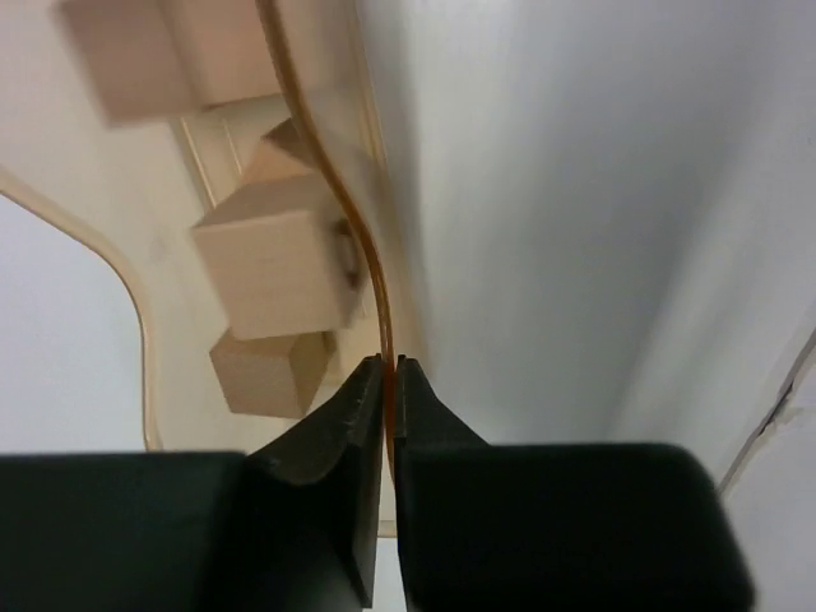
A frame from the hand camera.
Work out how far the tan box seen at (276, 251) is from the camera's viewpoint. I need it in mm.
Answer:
138 millimeters
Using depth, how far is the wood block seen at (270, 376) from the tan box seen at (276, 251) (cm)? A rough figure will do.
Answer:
5 centimeters
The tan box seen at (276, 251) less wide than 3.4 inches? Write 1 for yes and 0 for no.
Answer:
1
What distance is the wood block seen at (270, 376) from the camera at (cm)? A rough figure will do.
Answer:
17 centimeters
